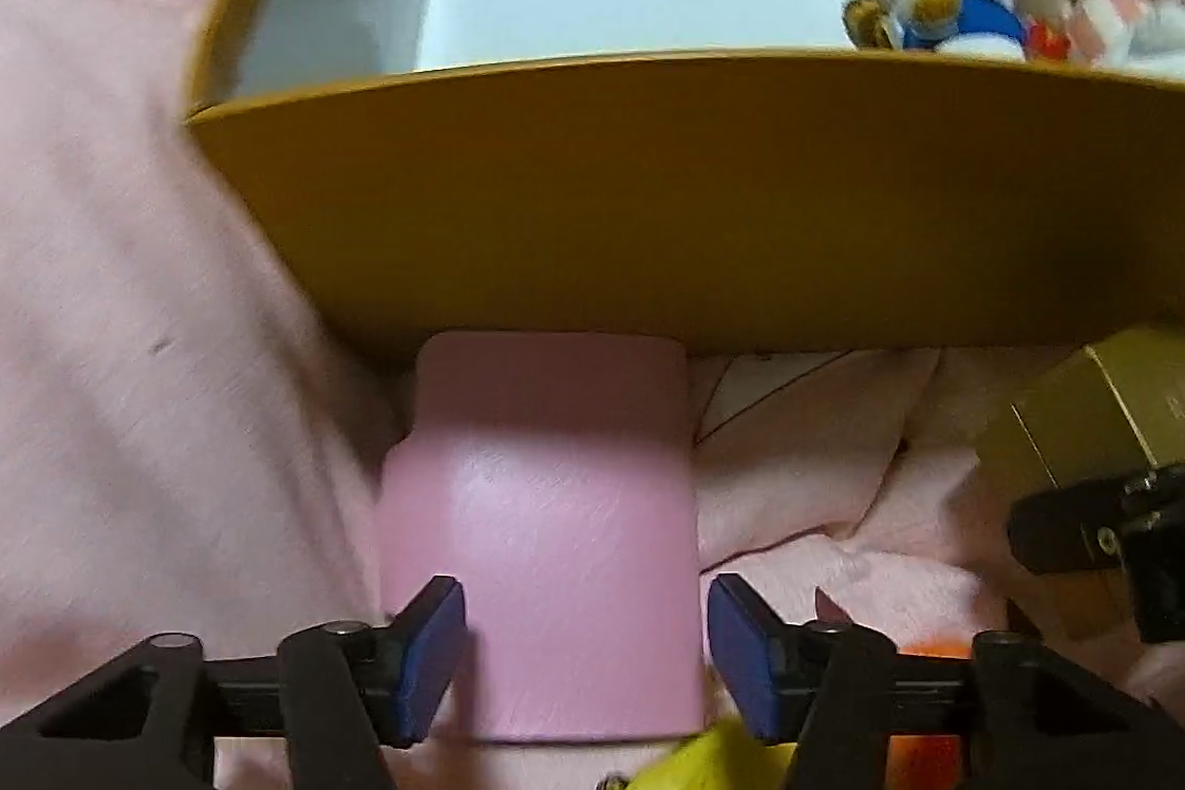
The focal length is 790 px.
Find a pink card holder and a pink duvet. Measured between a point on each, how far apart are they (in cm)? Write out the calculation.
Pink card holder: at (537, 481), depth: about 19.1 cm
Pink duvet: at (50, 418), depth: about 11.9 cm
Gap in the image plane: about 8.7 cm
Depth gap = 19.1 - 11.9 = 7.2 cm
Straight-line distance = sqrt(gap in the image plane^2 + depth gap^2) = sqrt(8.7^2 + 7.2^2) = 11.3 cm
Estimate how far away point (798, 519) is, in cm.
20.2
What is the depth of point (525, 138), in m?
0.13
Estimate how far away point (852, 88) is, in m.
0.12
